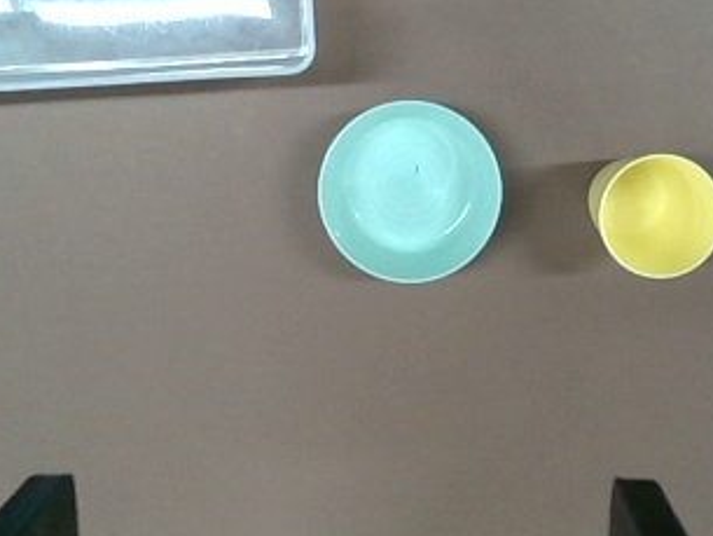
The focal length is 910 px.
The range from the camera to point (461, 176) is 623 mm.
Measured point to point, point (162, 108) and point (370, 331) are 213 mm apart.
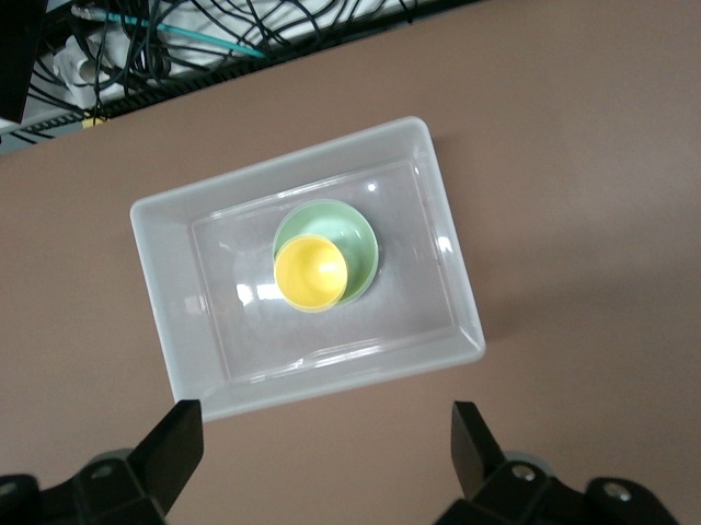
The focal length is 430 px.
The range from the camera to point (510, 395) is 493 mm.
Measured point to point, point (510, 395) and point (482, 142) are 298 mm apart.
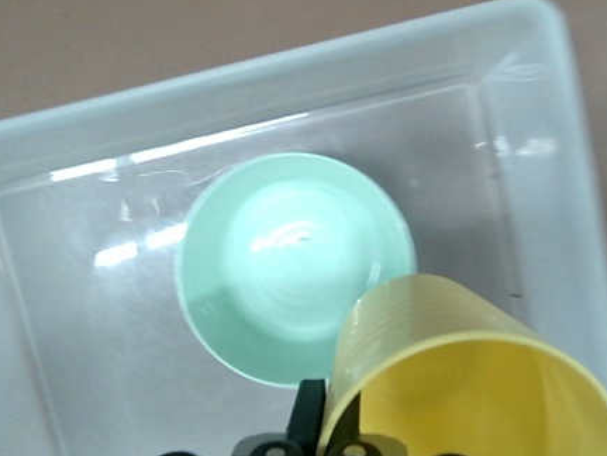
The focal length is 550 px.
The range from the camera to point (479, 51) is 254 mm.
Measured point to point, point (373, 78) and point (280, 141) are 70 mm apart.
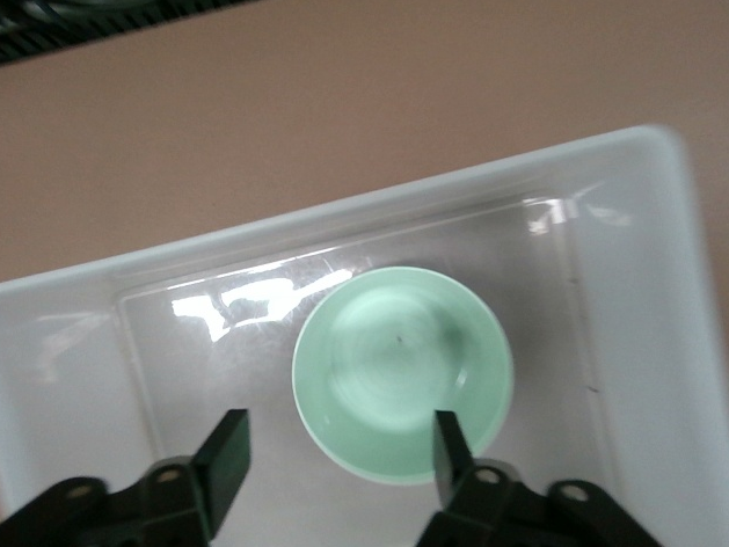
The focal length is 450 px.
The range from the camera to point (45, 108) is 296 mm.
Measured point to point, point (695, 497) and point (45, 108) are 438 mm apart.
